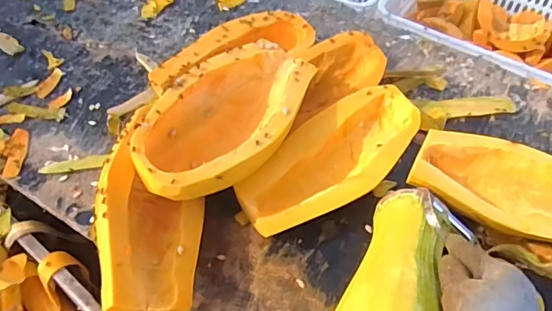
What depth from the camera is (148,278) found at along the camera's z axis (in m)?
0.491

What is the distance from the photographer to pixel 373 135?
63.5cm

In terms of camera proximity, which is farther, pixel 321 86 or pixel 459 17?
pixel 459 17

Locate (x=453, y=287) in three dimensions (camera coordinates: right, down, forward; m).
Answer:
(0.151, 0.113, 0.399)

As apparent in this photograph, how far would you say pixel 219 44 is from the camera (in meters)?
0.697

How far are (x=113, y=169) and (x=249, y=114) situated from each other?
0.633 feet

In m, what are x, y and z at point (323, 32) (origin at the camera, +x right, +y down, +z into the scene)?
(0.084, -0.217, 0.826)

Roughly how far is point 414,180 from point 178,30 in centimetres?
50.2

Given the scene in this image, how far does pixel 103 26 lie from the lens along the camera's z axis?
83.6cm

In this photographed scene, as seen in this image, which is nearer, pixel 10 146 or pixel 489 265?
pixel 489 265

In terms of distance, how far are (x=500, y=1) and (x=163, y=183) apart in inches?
37.13

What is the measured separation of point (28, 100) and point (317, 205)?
486mm

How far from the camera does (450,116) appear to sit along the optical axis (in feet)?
2.277

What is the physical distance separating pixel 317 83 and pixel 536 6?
0.668m

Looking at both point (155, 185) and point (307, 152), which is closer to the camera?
point (155, 185)

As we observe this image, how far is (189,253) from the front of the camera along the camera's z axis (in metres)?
0.517

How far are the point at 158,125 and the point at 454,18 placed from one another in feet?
2.512

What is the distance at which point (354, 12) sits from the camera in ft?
2.811

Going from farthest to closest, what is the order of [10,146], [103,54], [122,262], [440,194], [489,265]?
[103,54], [10,146], [440,194], [122,262], [489,265]

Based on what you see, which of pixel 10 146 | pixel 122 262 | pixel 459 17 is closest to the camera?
pixel 122 262

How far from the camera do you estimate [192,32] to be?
0.823m

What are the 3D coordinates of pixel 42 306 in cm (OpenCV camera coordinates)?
(-30.0, 19.3, 59.9)

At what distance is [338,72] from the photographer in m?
0.691
